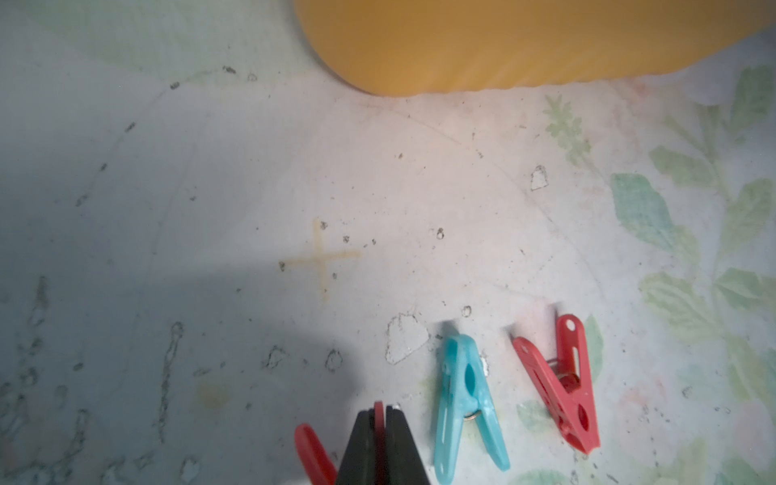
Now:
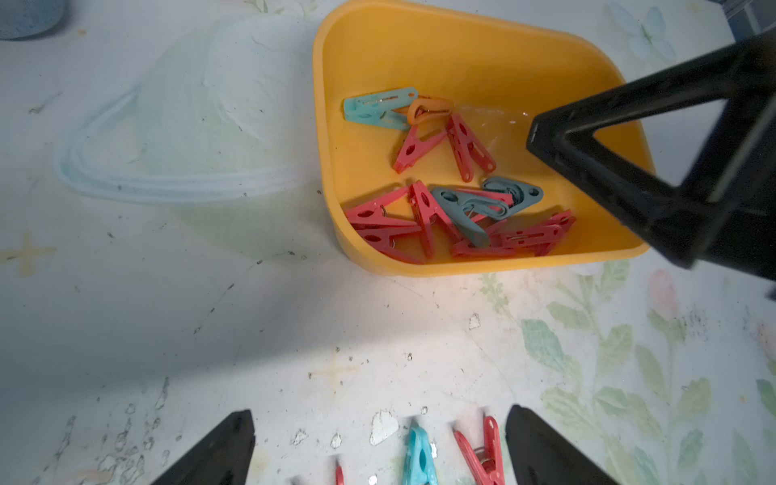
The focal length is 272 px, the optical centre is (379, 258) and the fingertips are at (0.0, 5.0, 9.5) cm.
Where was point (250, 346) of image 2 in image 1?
[178, 223]
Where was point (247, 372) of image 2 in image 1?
[178, 264]
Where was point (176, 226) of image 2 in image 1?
[20, 26]
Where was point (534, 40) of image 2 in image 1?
out of view
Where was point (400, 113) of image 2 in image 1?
out of view
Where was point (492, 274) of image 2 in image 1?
[566, 102]
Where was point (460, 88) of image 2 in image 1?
out of view
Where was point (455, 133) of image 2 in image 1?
out of view
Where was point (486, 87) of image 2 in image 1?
out of view
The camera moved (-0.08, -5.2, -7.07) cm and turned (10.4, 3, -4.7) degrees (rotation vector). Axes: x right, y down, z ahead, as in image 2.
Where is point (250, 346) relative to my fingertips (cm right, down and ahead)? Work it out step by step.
Same point in image 1: (178, 223)
Lens distortion: small
With the camera's turn undone = (178, 223) rotated by (-10.4, -3, 4.7) degrees = (159, 255)
Parallax in x = 159 − 250 = -91 px
Pixels from centre = 159 − 379 = -220 px
Depth = (focal length × move right − pixels from centre × move ahead) / parallax = (272 × (-0.08) − (-220) × (-7.07)) / (-91) = (-21.76 − 1555.4) / (-91) = -1577.16 / (-91) = 17.3 cm
Right of the camera ≈ -8.2 cm
Down from the camera ≈ 5.2 cm
Offset = (right, down, depth) − fingertips = (-8.2, 5.2, 17.3) − (0.0, 5.0, 9.5) = (-8.2, 0.2, 7.8) cm
Between the fingers? no
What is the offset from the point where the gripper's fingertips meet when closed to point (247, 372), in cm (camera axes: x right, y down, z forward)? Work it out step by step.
Same point in image 1: (178, 264)
Lens distortion: small
With the camera's turn undone = (178, 264) rotated by (-10.4, -3, 4.7) degrees = (150, 297)
Parallax in x = 150 − 247 = -97 px
Pixels from centre = 150 − 379 = -229 px
Depth = (focal length × move right − pixels from centre × move ahead) / parallax = (272 × (-0.08) − (-229) × (-7.07)) / (-97) = (-21.76 − 1619.03) / (-97) = -1640.79 / (-97) = 16.9 cm
Right of the camera ≈ -8.2 cm
Down from the camera ≈ 6.6 cm
Offset = (right, down, depth) − fingertips = (-8.2, 6.6, 16.9) − (0.0, 5.0, 9.5) = (-8.2, 1.6, 7.4) cm
Between the fingers? no
